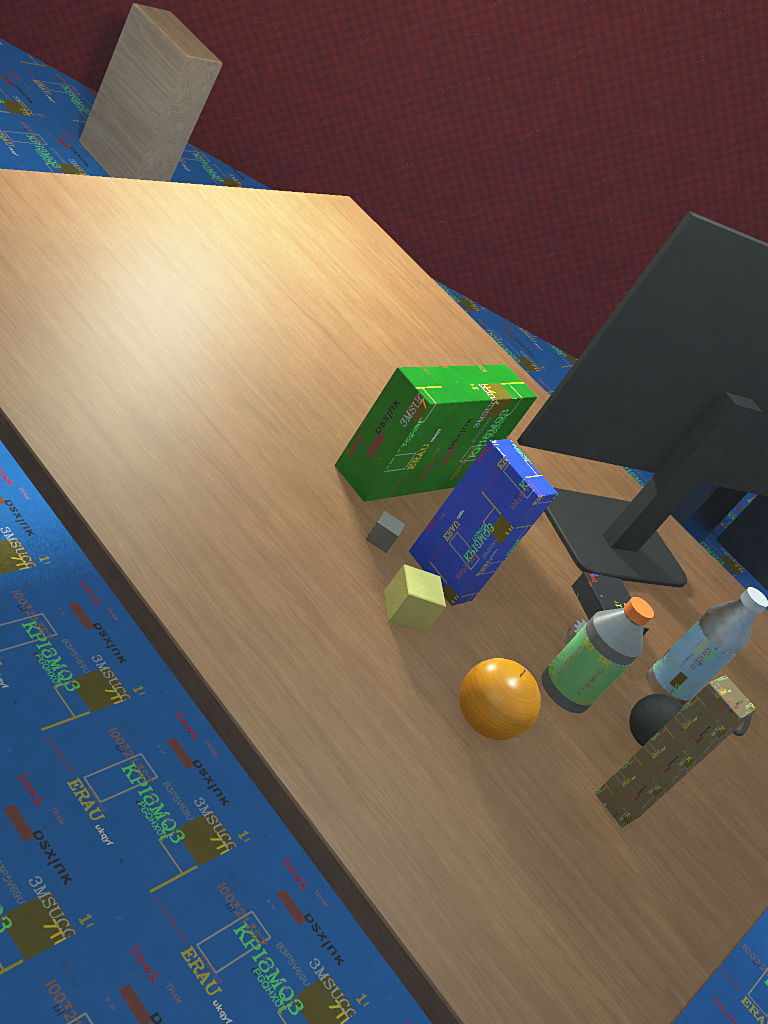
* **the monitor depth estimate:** 1.44 m
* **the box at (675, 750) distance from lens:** 1.13 m
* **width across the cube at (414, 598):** 0.07 m
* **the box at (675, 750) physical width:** 0.05 m
